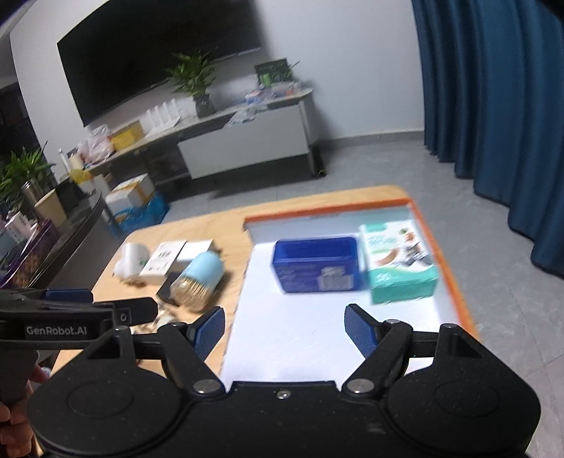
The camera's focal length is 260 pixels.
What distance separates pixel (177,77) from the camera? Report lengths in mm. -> 1086 mm
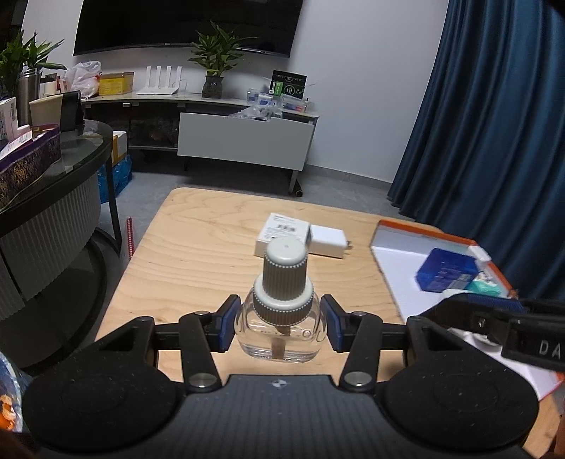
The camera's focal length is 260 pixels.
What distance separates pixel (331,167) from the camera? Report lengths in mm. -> 1726 mm
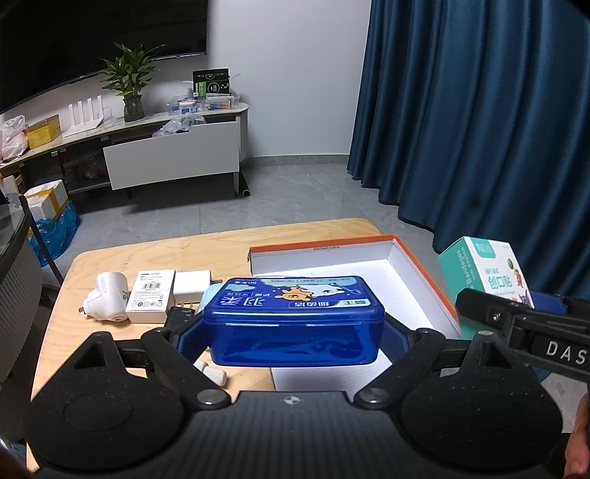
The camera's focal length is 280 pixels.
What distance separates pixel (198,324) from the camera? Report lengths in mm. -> 115 mm
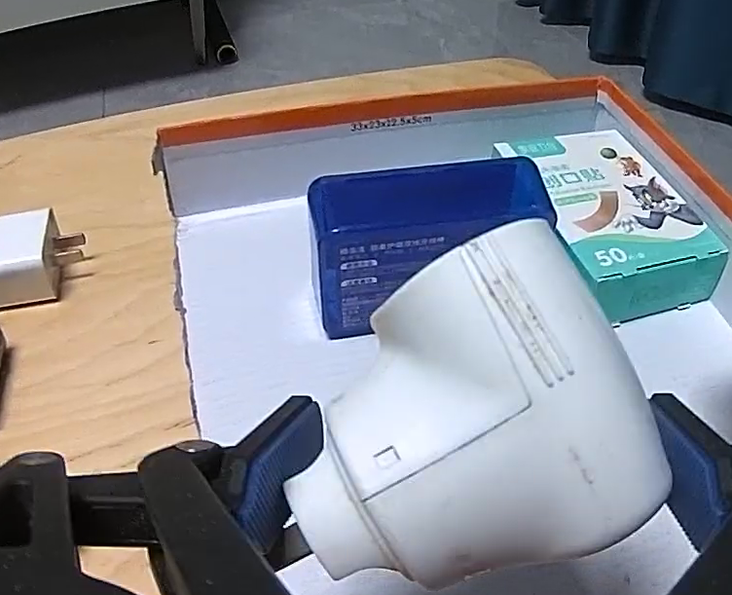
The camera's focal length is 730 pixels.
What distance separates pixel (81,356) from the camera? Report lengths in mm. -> 284 mm
